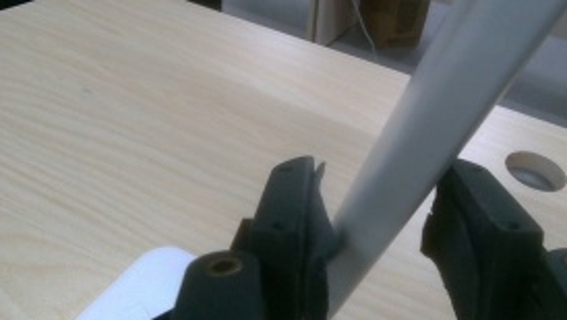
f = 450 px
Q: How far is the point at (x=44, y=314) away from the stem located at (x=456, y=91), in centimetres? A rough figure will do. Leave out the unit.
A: 25
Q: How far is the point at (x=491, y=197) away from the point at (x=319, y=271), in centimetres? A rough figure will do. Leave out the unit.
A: 3
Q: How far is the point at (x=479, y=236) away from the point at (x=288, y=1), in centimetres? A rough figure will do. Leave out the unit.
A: 233
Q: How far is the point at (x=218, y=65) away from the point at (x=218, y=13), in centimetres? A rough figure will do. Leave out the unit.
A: 12
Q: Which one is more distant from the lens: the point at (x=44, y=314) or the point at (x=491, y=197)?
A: point at (x=44, y=314)
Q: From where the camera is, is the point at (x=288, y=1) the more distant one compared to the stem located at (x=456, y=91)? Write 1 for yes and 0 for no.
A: 1
